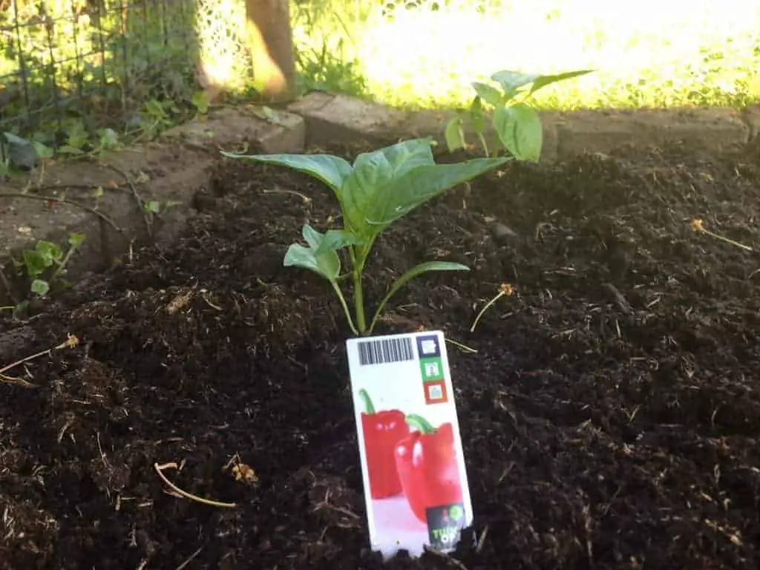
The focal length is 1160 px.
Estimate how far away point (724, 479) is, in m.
0.56
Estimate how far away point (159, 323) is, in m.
0.66
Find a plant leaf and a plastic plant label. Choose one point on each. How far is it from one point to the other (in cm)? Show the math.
Plant leaf: pixel (425, 188), depth: about 58.9 cm
Plastic plant label: pixel (408, 442), depth: about 55.9 cm
Gap in the image plane: about 12.5 cm
Depth gap = 58.9 - 55.9 = 3.0 cm
Distance = sqrt(gap in the image plane^2 + depth gap^2) = sqrt(12.5^2 + 3.0^2) = 12.9 cm
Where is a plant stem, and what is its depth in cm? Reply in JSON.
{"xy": [358, 289], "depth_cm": 63.7}
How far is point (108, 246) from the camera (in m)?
0.83
